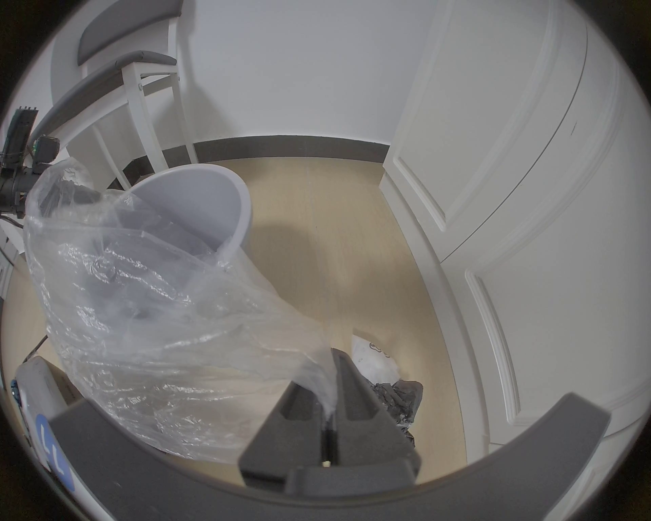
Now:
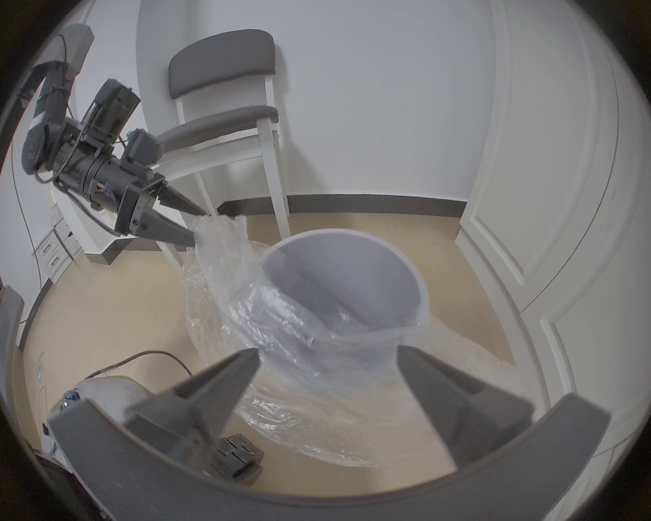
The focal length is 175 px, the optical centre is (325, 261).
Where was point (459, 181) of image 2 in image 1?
[389, 124]
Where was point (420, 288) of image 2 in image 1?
[238, 221]
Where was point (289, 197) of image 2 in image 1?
[196, 145]
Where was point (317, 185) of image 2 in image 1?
[226, 128]
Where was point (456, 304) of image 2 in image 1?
[368, 252]
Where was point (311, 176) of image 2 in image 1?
[219, 120]
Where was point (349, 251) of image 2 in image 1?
[201, 190]
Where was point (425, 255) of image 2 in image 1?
[340, 200]
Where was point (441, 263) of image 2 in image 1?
[358, 208]
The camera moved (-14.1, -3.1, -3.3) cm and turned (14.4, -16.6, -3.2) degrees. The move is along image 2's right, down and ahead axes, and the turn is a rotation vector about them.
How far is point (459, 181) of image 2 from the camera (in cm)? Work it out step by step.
Match in image 1: (389, 124)
Lens distortion: too large to triangulate
Estimated depth ≈ 63.8 cm
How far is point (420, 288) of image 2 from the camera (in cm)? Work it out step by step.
Match in image 1: (238, 221)
Lens distortion: too large to triangulate
Estimated depth ≈ 19.0 cm
